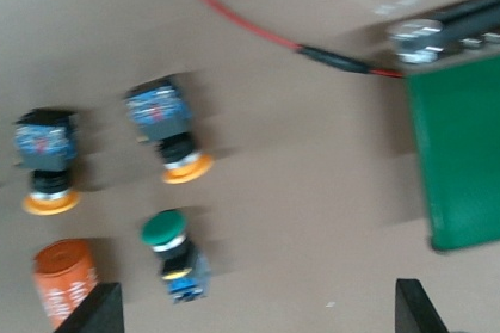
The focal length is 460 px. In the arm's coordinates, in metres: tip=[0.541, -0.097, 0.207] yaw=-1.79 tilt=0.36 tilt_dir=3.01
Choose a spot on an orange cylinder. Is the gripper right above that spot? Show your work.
Orange cylinder: at (65, 276)
Where the gripper would land: (267, 75)
Offset right in the picture ≈ -0.176 m
Offset up in the picture ≈ -0.155 m
Picture right, in the arm's axes = (cos(yaw), sin(yaw)) = (cos(-1.79), sin(-1.79)) = (-0.217, -0.976)
Picture up, in the arm's axes = (-sin(yaw), cos(yaw)) = (0.976, -0.217)
Move = offset right × picture right + offset up × picture up = -0.176 × (-0.217, -0.976) + (-0.155) × (0.976, -0.217) = (-0.113, 0.205) m
New position = tip + move = (0.541, -0.097) + (-0.113, 0.205) = (0.428, 0.108) m
Length of the move = √((-0.113)² + 0.205²) = 0.234 m
Lined up (within 0.02 m)? 0.234 ≥ 0.02, so no
